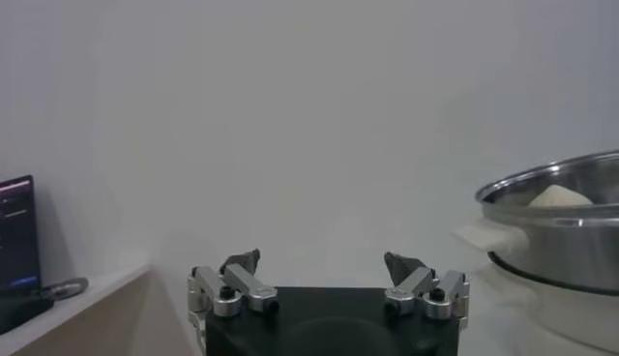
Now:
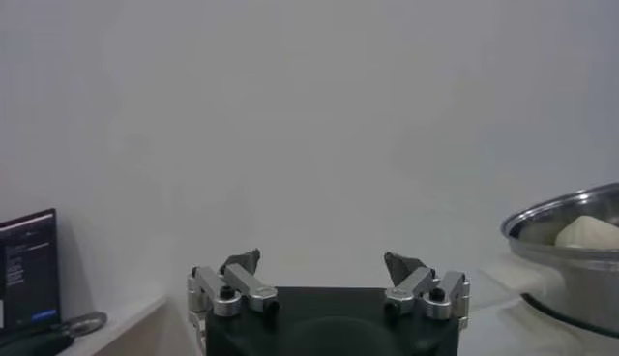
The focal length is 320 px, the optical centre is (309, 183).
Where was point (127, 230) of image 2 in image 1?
[108, 198]
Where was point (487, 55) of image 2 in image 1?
[474, 29]
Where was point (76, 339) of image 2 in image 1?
[56, 302]
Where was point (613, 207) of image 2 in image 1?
[582, 178]
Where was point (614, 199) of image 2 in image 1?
[584, 170]
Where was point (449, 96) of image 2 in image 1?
[434, 69]
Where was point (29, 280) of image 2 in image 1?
[7, 246]
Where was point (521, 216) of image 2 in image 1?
[496, 185]
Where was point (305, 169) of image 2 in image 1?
[289, 140]
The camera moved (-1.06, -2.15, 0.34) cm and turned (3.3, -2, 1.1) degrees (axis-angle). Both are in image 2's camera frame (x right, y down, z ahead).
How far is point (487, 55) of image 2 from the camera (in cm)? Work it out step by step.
Same point in image 1: (474, 29)
Lens distortion: small
With the camera's turn undone = (474, 29) rotated by (-3.3, 2, -1.1) degrees = (481, 45)
Disparity in y = 45 - 55 = -10 px
Pixels from centre = 45 - 183 = -138 px
Depth = (focal length * move down - pixels from centre * move ahead) / disparity = (320 * (-2.15) - (-138) * 0.34) / (-10) = (-688 - (-46.92)) / (-10) = -641.08 / (-10) = 64.1 cm
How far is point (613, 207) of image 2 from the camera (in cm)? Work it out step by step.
Same point in image 1: (582, 178)
Lens distortion: small
With the camera's turn undone = (582, 178) rotated by (-3.3, 2, -1.1) degrees = (602, 191)
Disparity in y = 191 - 207 = -16 px
Pixels from centre = 191 - 183 = 8 px
Depth = (focal length * move down - pixels from centre * move ahead) / disparity = (320 * (-2.15) - 8 * 0.34) / (-16) = (-688 - 2.72) / (-16) = -690.72 / (-16) = 43.2 cm
